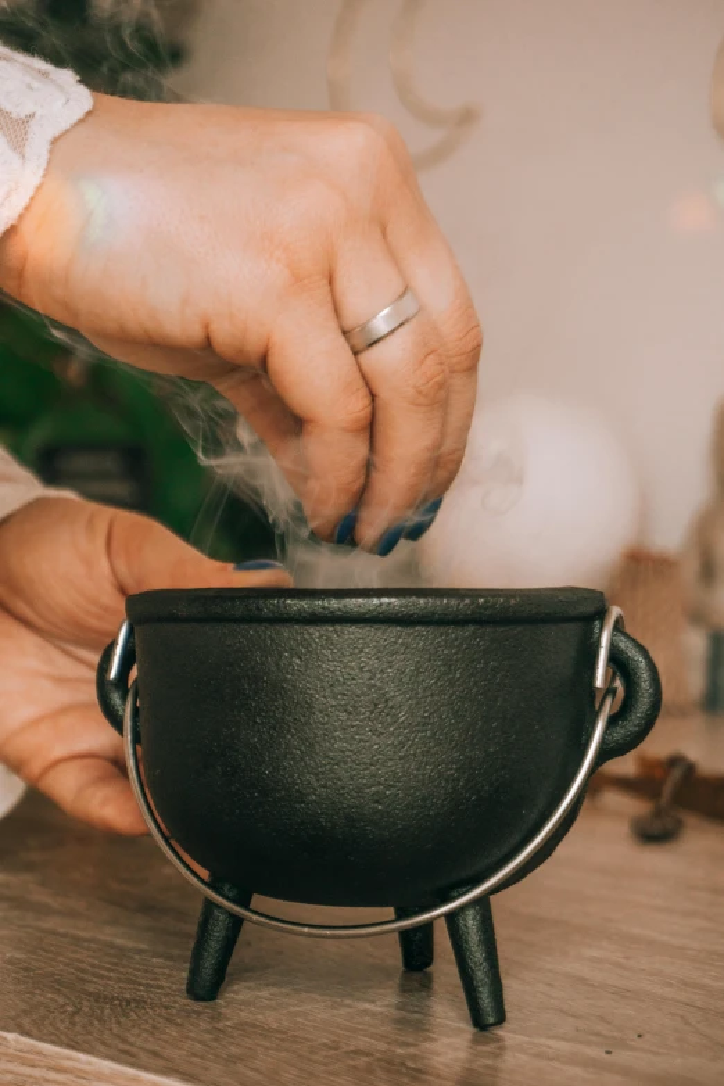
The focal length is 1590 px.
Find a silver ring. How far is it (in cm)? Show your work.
Pixel: (383, 323)
Endpoints: (350, 347), (416, 298)
Size in the image = √((416 − 350)² + (347 − 298)²) = 82 px
Physical size ≈ 2.3 cm
Distance from the camera = focal length × physical size / size in the image = 1590 × 2.3 / 82 = 44.6 cm
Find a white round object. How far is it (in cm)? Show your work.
Pixel: (536, 502)
Endpoints: (425, 577), (619, 441)
Size in the image = √((619 − 425)² + (577 − 441)²) = 237 px
Physical size ≈ 7.9 cm
Distance from the camera = focal length × physical size / size in the image = 1590 × 7.9 / 237 = 53.0 cm
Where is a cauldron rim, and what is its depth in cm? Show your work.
Pixel: (364, 605)
Endpoints: (126, 605), (605, 605)
Size in the image = 605 − 126 = 479 px
Physical size ≈ 10.7 cm
Distance from the camera = focal length × physical size / size in the image = 1590 × 10.7 / 479 = 35.5 cm
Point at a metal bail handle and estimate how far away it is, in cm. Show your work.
Pixel: (419, 916)
Endpoints: (174, 866), (590, 774)
Size in the image = √((590 − 174)² + (866 − 774)²) = 426 px
Physical size ≈ 10.0 cm
Distance from the camera = focal length × physical size / size in the image = 1590 × 10.0 / 426 = 37.3 cm
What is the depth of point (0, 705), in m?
0.528
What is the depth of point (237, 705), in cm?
36.2
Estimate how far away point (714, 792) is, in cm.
57.1
